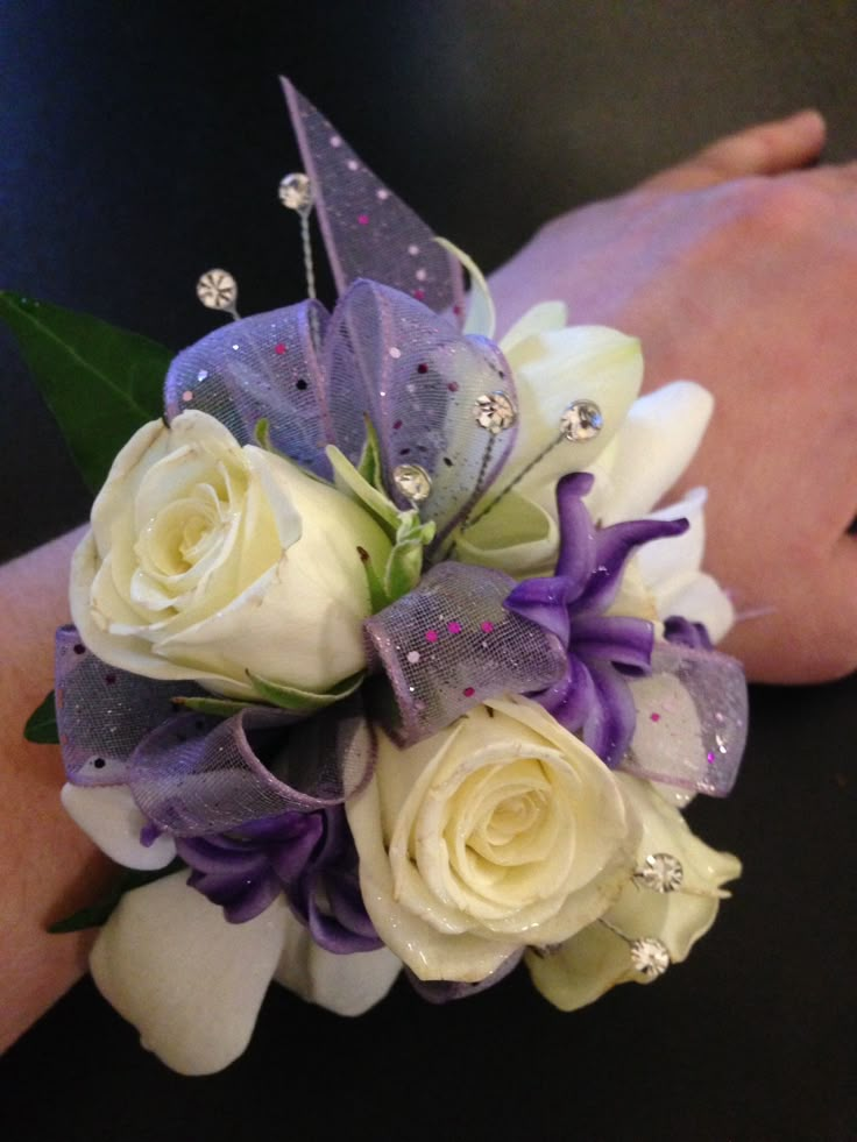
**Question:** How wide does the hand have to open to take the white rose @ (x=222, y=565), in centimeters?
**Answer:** 3.9

